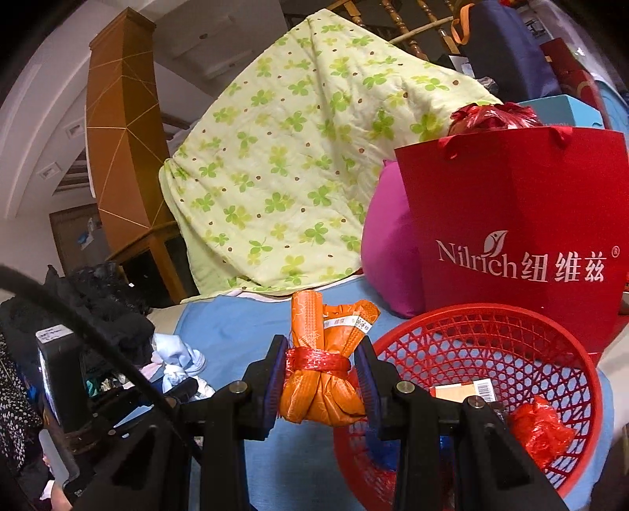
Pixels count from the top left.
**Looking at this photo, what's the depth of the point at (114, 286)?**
About 0.814 meters

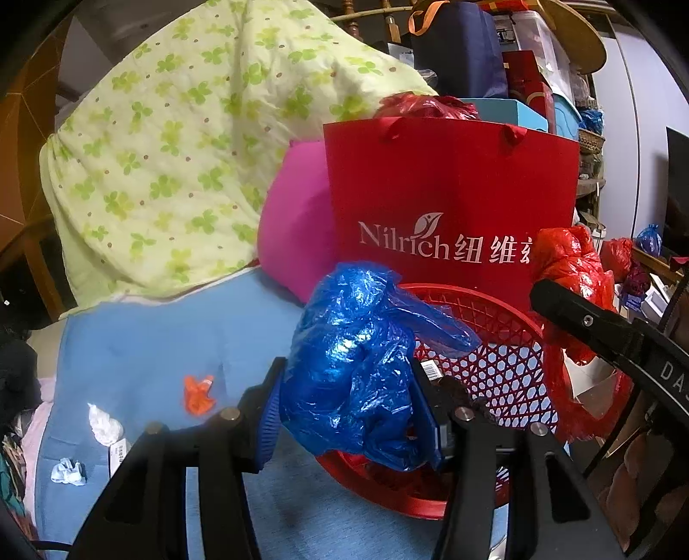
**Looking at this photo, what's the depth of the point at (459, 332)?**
About 0.129 meters

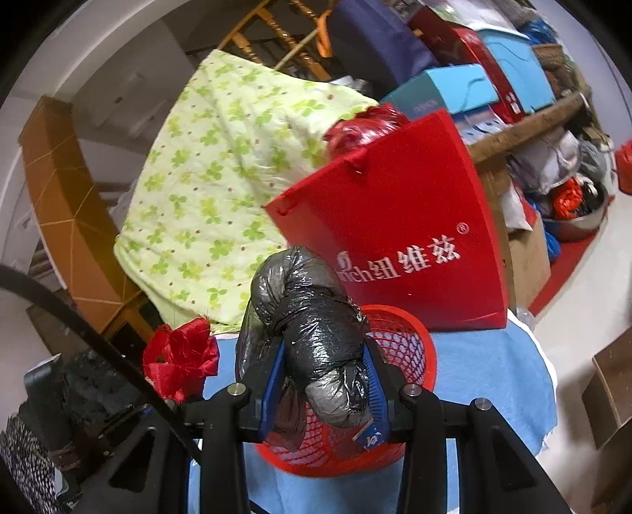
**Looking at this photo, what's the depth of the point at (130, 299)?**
About 0.986 meters

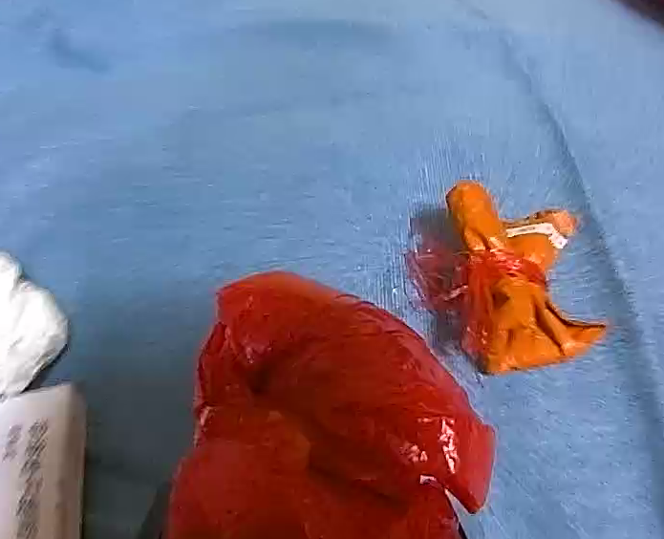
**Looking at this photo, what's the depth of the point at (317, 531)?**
About 0.084 meters

